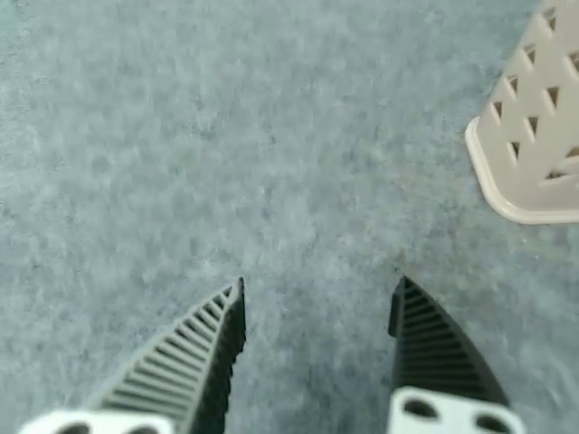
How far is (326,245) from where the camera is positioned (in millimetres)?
178

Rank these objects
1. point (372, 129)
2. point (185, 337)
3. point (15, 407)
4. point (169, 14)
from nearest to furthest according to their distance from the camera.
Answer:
1. point (185, 337)
2. point (15, 407)
3. point (372, 129)
4. point (169, 14)

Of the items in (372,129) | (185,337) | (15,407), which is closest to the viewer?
(185,337)

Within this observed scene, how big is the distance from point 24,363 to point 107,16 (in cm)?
21.8

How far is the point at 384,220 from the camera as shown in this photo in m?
0.183

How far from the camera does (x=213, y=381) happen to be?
0.090 m

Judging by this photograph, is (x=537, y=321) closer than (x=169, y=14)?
Yes

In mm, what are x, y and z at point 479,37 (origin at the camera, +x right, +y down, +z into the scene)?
(114, -110, 245)

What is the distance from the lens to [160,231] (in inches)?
7.22

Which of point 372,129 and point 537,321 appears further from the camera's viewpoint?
point 372,129

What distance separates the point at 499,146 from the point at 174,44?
191 mm

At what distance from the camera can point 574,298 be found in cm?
16.4

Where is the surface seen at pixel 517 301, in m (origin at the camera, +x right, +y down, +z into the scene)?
(0.092, 0.032, 0.164)

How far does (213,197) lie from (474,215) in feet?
0.391

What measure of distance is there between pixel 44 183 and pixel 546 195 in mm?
226

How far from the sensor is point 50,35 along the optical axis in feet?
0.844

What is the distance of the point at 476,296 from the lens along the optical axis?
16.6 cm

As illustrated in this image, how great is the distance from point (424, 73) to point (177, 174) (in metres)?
0.146

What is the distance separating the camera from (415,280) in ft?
0.556

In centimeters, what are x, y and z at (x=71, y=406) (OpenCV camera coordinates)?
(-7.9, 6.8, 15.0)

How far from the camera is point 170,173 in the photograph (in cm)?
19.9

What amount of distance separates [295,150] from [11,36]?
20.4 cm

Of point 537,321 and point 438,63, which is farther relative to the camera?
point 438,63
